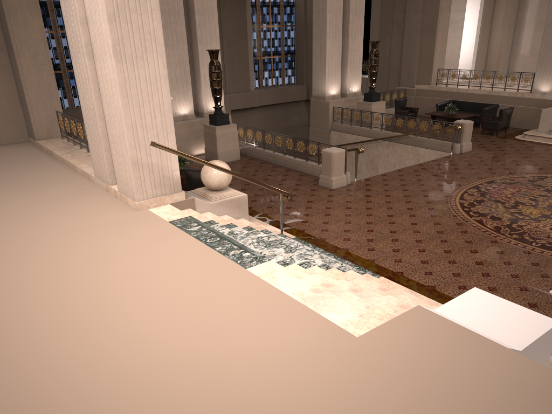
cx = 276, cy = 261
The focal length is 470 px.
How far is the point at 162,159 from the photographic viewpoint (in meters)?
6.58

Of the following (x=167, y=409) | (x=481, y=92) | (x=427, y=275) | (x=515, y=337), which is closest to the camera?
(x=167, y=409)

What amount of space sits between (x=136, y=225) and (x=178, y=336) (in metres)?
2.69

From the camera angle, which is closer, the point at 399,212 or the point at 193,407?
the point at 193,407

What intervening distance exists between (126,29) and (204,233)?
104 inches

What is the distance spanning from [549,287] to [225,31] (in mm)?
18349

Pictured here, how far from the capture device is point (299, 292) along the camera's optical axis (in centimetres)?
440

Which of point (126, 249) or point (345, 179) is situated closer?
point (126, 249)

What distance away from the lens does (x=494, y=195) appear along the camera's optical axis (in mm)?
9729

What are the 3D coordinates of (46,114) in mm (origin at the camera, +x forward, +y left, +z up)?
(10646, 5154, 3306)

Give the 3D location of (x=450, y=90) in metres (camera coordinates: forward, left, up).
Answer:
(17.59, -6.48, 6.32)

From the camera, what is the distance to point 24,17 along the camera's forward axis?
9813mm

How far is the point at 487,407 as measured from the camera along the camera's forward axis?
3014mm

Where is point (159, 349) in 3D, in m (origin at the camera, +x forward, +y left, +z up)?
(3.67, 0.90, -0.68)

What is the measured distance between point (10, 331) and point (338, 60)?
14894 millimetres

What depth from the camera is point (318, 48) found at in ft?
52.2

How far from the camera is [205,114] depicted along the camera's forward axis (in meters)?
13.8

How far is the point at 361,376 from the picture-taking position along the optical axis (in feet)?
10.9

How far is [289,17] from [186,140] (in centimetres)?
1297

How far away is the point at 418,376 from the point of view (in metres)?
3.30

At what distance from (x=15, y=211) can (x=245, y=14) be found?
56.9ft

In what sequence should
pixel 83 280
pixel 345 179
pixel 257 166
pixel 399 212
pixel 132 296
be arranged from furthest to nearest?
pixel 257 166 → pixel 345 179 → pixel 399 212 → pixel 83 280 → pixel 132 296
